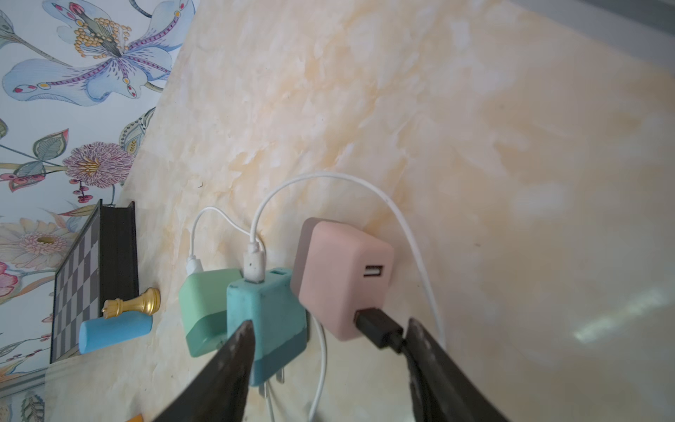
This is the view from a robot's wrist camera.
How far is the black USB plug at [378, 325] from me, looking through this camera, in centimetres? Looks like 8.9 centimetres.
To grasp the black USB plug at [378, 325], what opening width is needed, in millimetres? I'd say 11 millimetres.
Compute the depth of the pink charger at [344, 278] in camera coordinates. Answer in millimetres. 97 millimetres from the camera.
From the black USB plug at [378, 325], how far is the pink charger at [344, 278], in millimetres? 20 millimetres
